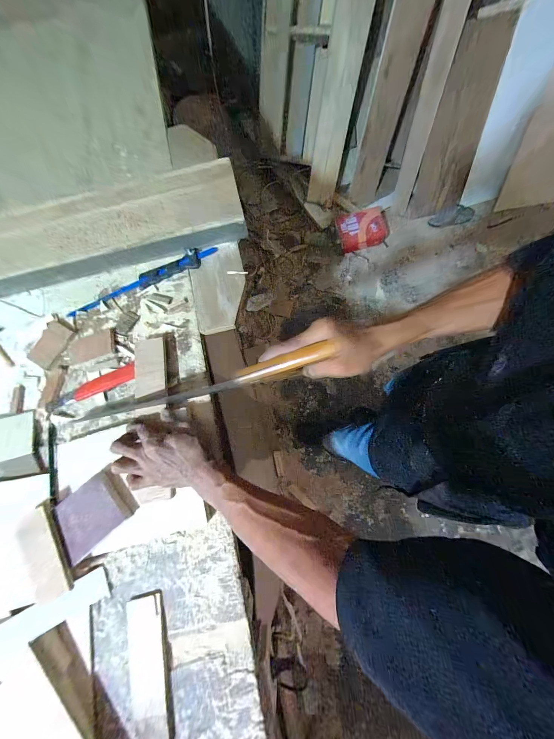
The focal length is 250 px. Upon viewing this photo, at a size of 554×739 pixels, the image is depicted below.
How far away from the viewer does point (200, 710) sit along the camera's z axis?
13.00 inches

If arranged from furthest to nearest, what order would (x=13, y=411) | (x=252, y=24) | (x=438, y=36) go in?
(x=438, y=36)
(x=252, y=24)
(x=13, y=411)

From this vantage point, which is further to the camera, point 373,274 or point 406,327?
point 373,274

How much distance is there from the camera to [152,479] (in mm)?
350

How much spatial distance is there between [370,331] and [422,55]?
1.672m

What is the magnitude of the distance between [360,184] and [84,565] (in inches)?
80.00

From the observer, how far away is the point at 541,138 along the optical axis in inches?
53.61

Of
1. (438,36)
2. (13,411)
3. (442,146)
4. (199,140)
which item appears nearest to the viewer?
(13,411)

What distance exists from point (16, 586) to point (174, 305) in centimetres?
46.1

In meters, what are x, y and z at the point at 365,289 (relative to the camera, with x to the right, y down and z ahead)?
(0.485, -0.441, 1.396)

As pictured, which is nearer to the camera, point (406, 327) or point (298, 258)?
point (406, 327)

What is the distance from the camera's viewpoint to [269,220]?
1.469 meters

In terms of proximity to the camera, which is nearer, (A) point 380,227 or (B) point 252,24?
(B) point 252,24

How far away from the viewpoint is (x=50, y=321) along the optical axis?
47.9cm

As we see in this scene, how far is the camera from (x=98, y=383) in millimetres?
429

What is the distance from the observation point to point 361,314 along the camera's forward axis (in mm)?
1364

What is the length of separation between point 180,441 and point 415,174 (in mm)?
1827

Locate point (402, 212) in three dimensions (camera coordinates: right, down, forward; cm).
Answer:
(72.7, -90.8, 146.6)

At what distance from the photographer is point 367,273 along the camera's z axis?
1403mm

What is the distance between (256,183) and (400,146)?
0.882m

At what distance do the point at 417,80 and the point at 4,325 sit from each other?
6.140ft

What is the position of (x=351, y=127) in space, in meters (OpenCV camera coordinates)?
(0.439, -1.431, 1.503)

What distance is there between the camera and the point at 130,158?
585 mm
